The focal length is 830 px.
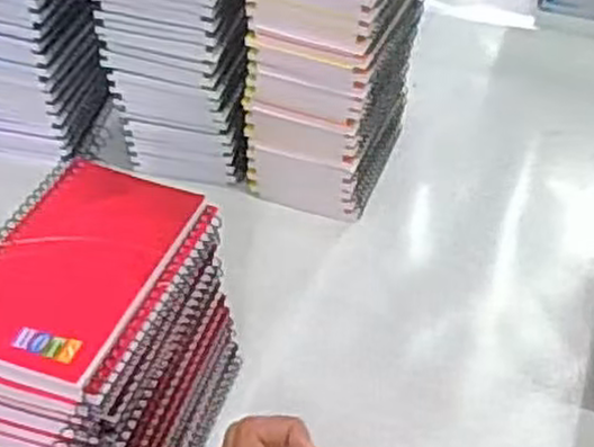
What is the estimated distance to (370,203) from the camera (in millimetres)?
664

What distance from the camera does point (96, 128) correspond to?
663mm

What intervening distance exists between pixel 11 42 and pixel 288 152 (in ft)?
0.69

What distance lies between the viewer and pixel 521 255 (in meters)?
0.63

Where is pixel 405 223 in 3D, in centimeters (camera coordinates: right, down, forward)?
(8.7, 0.0, 65.0)

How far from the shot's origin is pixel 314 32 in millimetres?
550

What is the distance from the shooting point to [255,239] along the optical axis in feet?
2.06

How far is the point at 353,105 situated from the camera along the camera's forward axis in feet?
1.90

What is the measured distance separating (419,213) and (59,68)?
293mm

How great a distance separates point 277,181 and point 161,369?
0.815 ft

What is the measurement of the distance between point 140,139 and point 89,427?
0.31 meters

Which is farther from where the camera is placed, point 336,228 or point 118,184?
point 336,228

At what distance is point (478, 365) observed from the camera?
1.857 feet

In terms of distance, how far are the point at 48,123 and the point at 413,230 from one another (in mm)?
296

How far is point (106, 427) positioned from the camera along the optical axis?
0.40 meters

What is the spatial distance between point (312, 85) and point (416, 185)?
14.5 centimetres

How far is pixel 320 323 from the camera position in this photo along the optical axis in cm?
58.7

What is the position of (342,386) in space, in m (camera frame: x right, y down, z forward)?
(0.031, 0.109, 0.550)

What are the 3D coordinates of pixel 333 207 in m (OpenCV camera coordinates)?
(0.030, -0.012, 0.646)
